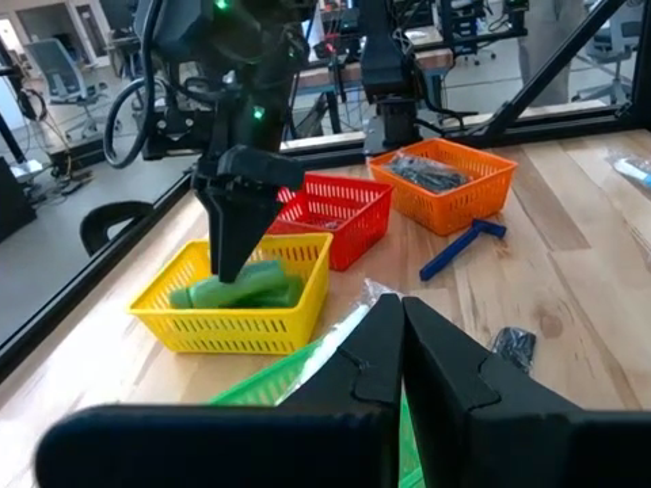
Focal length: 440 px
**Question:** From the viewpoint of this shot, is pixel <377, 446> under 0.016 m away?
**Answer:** nope

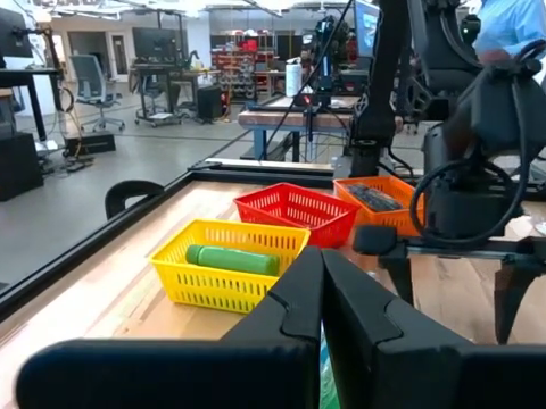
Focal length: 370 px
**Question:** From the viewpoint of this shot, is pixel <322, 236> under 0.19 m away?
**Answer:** nope

